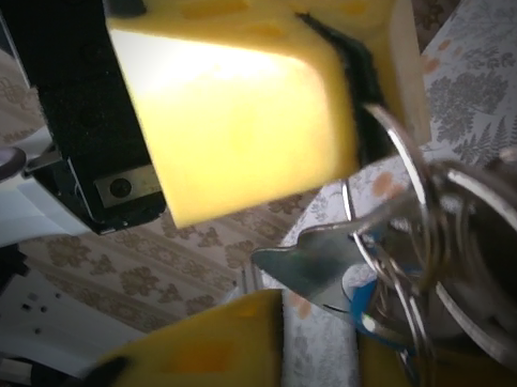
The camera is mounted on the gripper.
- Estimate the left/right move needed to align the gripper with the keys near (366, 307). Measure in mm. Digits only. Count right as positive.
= 9
